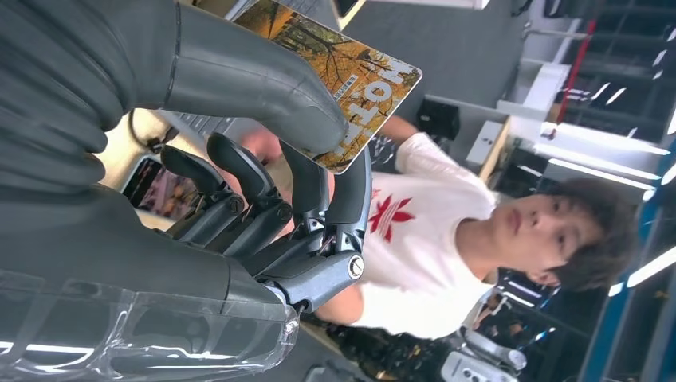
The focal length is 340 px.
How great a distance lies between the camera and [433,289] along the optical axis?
724 mm

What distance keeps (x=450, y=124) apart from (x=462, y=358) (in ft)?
6.354

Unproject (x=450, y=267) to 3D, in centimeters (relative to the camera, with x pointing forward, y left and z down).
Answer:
(73.0, -24.0, 15.4)

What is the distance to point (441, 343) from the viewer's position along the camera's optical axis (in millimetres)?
1771

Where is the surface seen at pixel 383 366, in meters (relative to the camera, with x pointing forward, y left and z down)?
(1.778, -0.242, 0.892)

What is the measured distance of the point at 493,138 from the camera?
2675 mm

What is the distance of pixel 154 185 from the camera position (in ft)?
1.553

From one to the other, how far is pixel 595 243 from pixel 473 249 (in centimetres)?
21.0

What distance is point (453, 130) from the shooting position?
293.5cm

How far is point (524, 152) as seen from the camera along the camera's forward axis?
2.906 m

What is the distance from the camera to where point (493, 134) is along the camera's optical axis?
105.87 inches

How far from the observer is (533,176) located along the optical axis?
289.1cm

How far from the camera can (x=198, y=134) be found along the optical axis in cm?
49.7

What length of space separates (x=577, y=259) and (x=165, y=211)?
69.9 centimetres

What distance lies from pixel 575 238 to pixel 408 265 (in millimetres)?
312

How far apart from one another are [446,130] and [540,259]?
2.494 m

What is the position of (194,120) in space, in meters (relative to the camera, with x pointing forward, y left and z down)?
(0.485, 0.203, -0.107)
